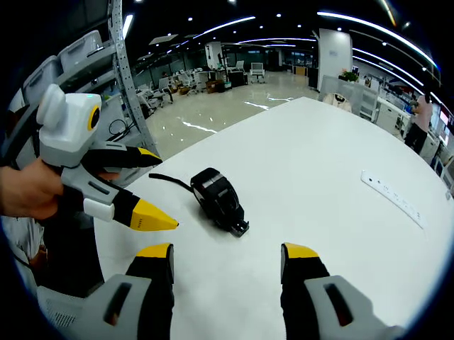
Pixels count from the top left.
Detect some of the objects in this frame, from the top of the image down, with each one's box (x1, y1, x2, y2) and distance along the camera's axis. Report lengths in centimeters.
office chair: [250, 62, 265, 83]; 435.3 cm
cardboard box: [295, 67, 307, 76]; 457.3 cm
office chair: [181, 74, 198, 94]; 422.0 cm
office chair: [158, 77, 174, 103]; 364.4 cm
cardboard box: [206, 80, 223, 94]; 395.3 cm
office chair: [137, 89, 163, 118]; 342.3 cm
black tape measure: [149, 168, 249, 237]; 20.2 cm

